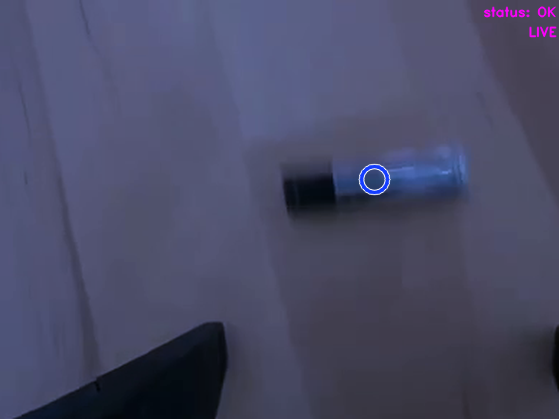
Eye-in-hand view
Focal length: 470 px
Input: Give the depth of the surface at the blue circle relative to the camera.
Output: 0.115m
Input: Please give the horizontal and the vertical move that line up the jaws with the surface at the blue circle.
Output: 0.001m left / 0.034m up
